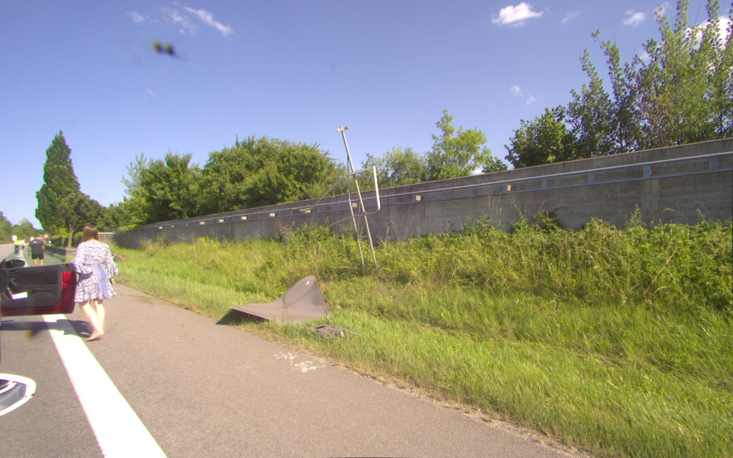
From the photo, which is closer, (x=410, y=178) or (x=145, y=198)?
(x=410, y=178)

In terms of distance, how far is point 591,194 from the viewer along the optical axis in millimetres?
7194

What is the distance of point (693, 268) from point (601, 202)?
2077mm

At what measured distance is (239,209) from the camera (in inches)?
740

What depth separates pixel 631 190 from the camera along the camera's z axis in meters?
6.74

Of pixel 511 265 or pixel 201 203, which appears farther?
pixel 201 203

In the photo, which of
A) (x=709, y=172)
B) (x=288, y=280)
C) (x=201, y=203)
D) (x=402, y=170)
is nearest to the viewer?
(x=709, y=172)

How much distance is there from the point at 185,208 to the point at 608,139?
25.3m

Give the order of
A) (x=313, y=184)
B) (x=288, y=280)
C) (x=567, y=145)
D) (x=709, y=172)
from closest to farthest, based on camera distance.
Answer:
(x=709, y=172) → (x=567, y=145) → (x=288, y=280) → (x=313, y=184)

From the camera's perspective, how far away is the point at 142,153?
3721 centimetres

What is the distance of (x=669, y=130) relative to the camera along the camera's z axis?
26.0 ft

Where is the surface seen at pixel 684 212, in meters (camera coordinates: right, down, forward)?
(5.28, -0.37, 6.23)

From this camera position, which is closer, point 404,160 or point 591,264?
point 591,264

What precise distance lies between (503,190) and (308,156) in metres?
10.3

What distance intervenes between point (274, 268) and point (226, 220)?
7583mm

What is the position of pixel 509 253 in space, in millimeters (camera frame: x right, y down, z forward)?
(2800, 340, 7368)

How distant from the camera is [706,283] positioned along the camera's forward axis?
16.7ft

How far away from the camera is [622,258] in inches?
238

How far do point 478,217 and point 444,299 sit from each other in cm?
256

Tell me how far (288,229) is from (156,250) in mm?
15020

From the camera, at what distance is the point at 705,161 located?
602 cm

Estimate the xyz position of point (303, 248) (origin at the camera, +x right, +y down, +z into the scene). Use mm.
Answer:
(-2074, 394, 12221)

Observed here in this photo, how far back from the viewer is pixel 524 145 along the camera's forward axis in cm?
951
